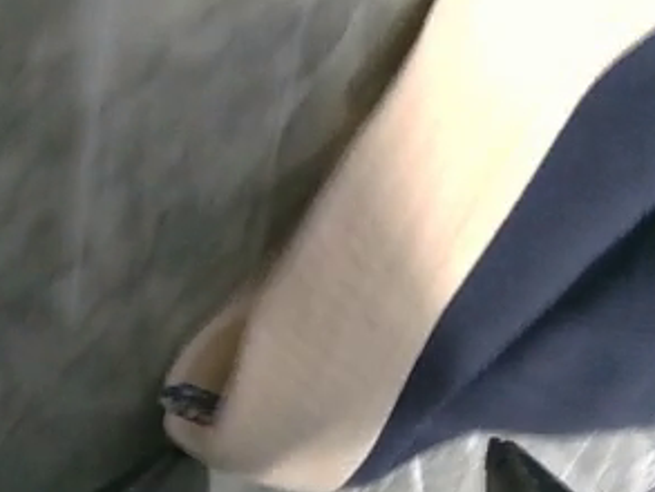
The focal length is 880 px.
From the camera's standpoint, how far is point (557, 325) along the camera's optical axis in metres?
0.169

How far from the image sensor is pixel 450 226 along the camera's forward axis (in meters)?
0.143

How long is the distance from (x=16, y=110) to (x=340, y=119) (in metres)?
0.049

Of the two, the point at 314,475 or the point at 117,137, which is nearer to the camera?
the point at 117,137

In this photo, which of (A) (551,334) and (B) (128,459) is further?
(A) (551,334)

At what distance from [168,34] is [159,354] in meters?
0.049

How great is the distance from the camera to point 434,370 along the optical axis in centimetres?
15.7

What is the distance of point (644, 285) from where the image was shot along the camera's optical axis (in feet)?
0.560

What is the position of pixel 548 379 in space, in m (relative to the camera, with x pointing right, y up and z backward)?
(0.045, -0.027, -0.172)

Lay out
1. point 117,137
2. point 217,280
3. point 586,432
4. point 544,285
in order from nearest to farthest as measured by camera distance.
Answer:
point 117,137 < point 217,280 < point 544,285 < point 586,432

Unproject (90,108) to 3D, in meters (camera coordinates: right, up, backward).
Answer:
(-0.029, 0.016, -0.111)

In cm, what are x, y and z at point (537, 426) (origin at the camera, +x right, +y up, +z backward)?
(4.5, -3.8, -18.1)

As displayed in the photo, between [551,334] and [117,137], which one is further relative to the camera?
[551,334]

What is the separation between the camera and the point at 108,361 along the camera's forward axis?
0.428ft

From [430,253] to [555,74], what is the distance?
3.5 centimetres

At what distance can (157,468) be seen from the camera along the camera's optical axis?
0.124 m

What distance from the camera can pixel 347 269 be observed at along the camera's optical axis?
0.453ft

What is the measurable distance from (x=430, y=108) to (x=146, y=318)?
5.3 centimetres

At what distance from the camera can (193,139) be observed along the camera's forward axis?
12.2cm

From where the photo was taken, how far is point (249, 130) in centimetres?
12.7

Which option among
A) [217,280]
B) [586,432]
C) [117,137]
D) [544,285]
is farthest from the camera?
[586,432]

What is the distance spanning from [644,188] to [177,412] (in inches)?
3.52
